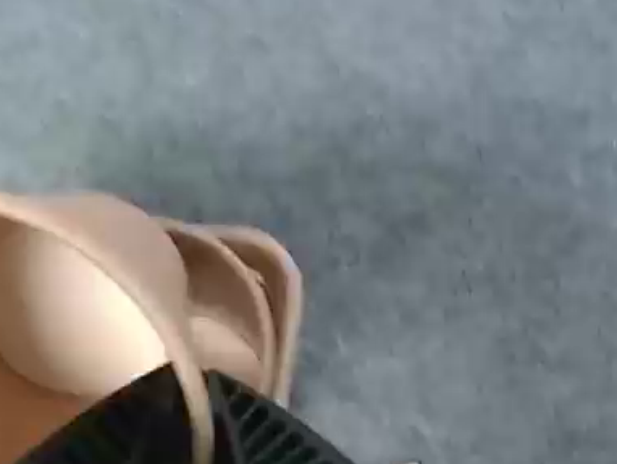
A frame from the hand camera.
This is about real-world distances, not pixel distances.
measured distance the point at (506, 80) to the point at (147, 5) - 18.9cm
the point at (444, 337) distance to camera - 34.0cm
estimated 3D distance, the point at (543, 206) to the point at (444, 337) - 8.1cm
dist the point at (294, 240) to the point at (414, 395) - 9.1cm
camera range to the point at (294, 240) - 35.1cm
